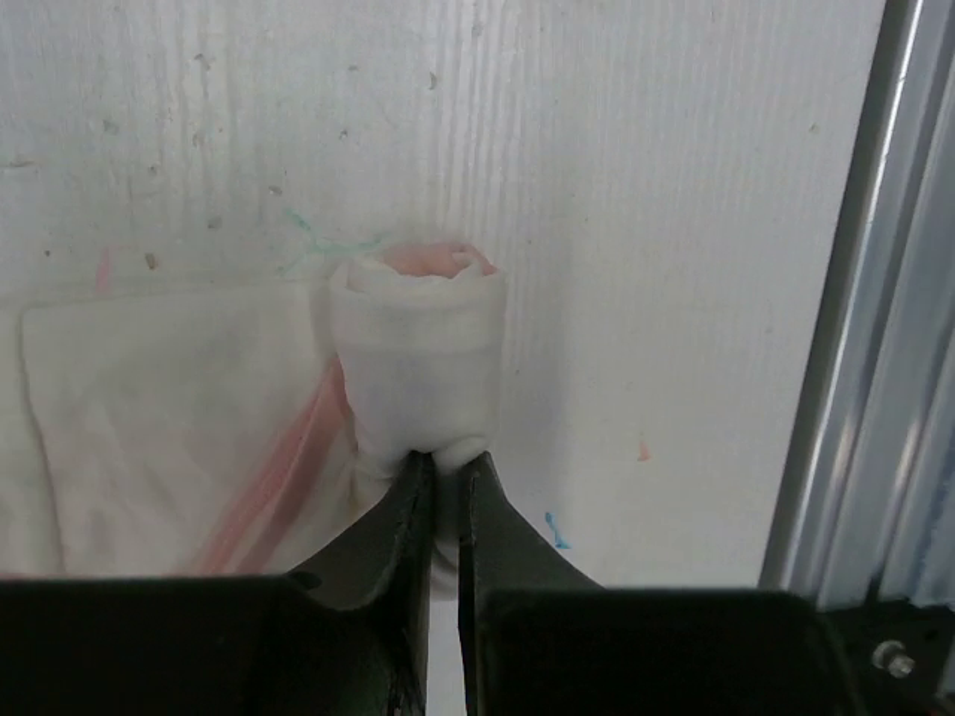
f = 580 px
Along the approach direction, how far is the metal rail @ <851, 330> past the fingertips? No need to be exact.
2 inches
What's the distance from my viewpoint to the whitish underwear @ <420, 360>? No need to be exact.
5 inches
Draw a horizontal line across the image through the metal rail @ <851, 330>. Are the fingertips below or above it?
below
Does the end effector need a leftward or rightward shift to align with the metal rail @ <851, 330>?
right
